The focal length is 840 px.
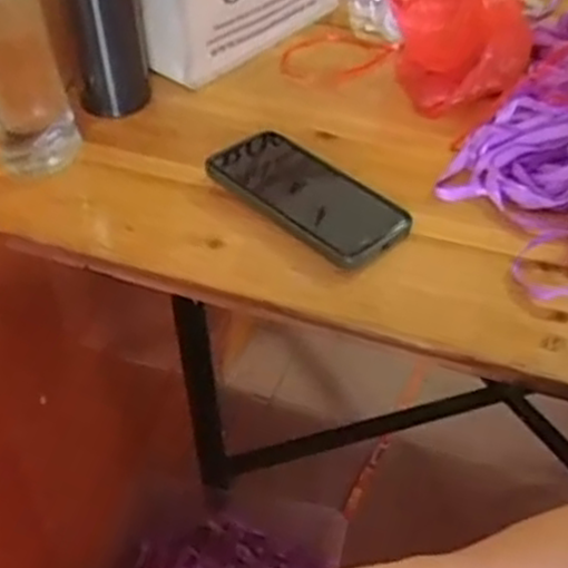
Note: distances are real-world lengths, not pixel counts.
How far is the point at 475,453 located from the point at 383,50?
0.78 m

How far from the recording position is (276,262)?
61.5cm

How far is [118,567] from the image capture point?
1190mm

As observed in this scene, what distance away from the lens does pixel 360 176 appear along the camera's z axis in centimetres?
67.9

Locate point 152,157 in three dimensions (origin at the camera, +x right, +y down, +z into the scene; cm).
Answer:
(-11.2, -10.8, 71.0)

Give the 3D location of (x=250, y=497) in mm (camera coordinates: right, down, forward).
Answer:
(-46, 294, 1176)

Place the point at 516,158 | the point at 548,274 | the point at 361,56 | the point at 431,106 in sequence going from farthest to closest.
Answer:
the point at 361,56
the point at 431,106
the point at 516,158
the point at 548,274

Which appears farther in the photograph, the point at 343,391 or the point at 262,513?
the point at 343,391

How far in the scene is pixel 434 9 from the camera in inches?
30.05

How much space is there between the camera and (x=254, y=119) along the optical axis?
0.74m

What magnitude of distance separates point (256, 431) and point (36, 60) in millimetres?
941

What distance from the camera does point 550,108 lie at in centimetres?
66.9

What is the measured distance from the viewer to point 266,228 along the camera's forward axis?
2.102 ft

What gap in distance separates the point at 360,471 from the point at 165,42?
2.727 feet

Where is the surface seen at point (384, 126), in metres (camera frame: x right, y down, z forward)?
(0.089, -0.139, 0.730)

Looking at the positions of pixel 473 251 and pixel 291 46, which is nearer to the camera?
pixel 473 251

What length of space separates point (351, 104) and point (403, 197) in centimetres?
15.9

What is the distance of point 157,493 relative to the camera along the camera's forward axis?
1.15 meters

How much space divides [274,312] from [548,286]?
0.634 ft

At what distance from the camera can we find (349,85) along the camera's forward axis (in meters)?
0.80

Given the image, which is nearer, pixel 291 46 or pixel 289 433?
pixel 291 46

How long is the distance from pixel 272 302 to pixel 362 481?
2.798ft

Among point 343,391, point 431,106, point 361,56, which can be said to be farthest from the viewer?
point 343,391
